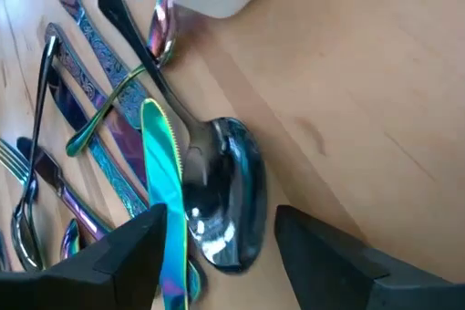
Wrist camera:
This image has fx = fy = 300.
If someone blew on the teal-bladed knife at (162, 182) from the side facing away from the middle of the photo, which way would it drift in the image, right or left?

Right.

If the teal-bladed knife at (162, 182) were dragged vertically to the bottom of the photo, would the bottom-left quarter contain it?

Yes.

